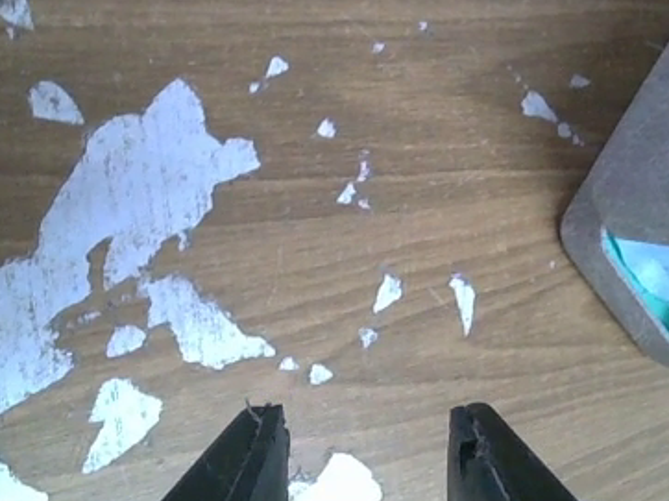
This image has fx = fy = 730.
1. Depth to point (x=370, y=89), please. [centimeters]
17.1 centimeters
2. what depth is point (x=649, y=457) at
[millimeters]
227 millimeters
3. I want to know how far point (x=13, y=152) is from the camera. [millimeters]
134 millimeters
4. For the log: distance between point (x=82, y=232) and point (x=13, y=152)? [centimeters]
1.9 centimeters
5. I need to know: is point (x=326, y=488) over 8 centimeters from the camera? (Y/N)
Y
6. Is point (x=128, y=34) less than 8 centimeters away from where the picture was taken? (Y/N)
N
